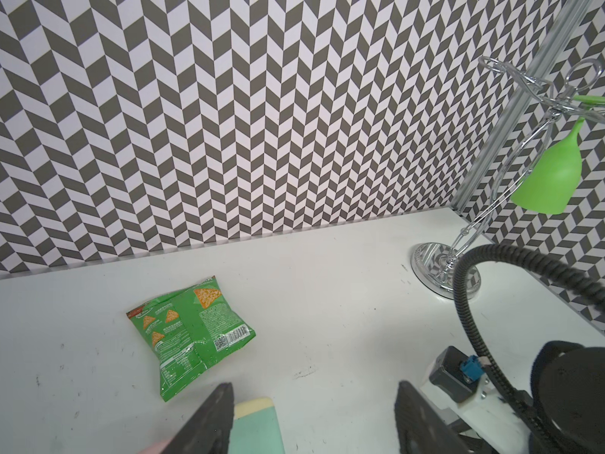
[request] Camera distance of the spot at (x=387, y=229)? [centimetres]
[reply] 67.7 centimetres, roughly.
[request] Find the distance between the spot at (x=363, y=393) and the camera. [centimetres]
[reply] The spot at (x=363, y=393) sits about 35.4 centimetres away.
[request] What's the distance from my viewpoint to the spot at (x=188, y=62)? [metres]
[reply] The spot at (x=188, y=62) sits about 0.360 metres away.
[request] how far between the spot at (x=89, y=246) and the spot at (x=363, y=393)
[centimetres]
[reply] It's about 51.1 centimetres.
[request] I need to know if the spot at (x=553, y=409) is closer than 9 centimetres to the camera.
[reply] no
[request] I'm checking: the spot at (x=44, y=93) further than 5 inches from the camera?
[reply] yes
